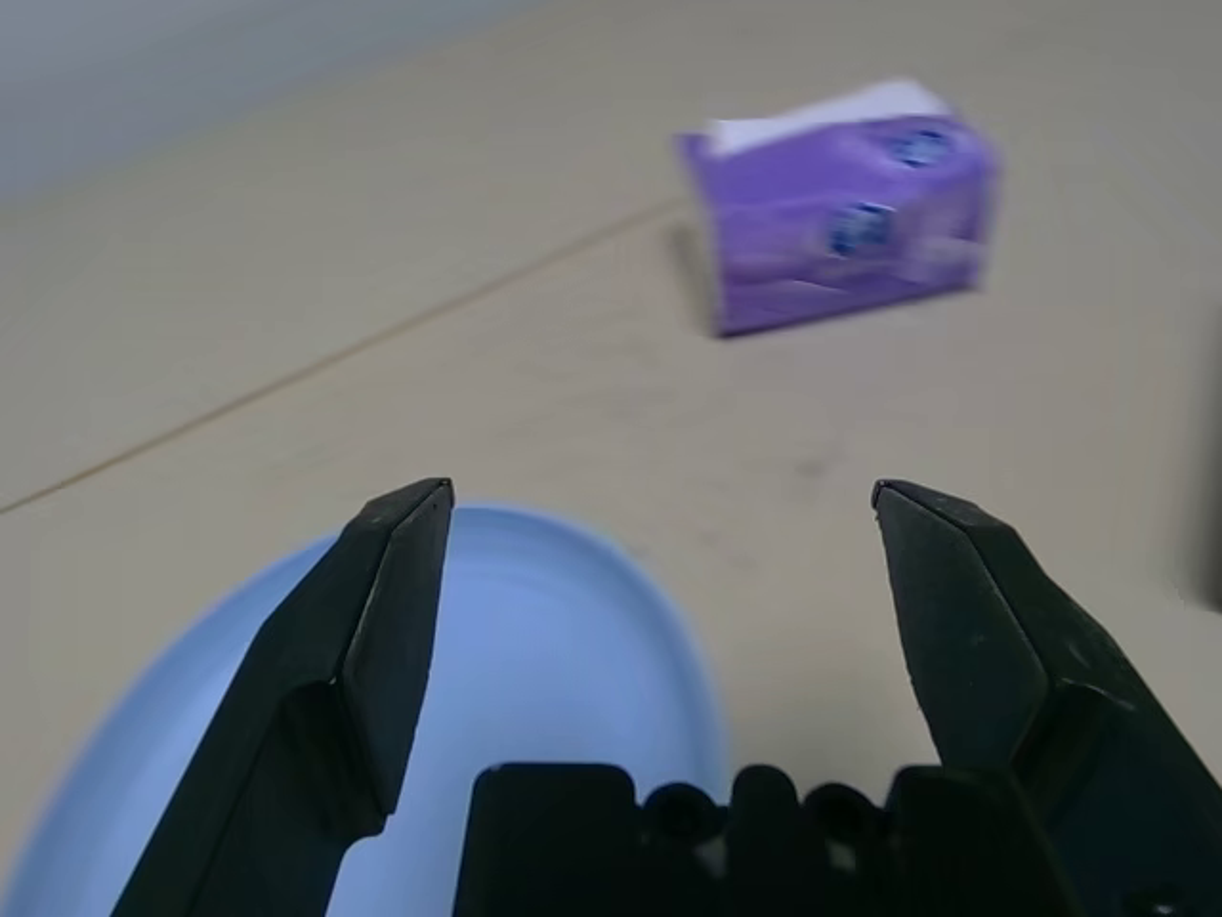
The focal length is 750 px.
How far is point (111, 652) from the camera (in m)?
0.279
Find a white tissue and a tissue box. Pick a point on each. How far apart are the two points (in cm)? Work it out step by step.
White tissue: at (898, 96), depth ≈ 34.0 cm
Tissue box: at (846, 205), depth ≈ 30.0 cm
Gap in the image plane ≈ 7.4 cm
Depth gap = 34.0 - 30.0 = 4.0 cm
Total distance = √(gap in the image plane² + depth gap²) = √(7.4² + 4.0²) = 8.4 cm
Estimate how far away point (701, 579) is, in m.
0.252
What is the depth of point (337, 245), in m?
0.503
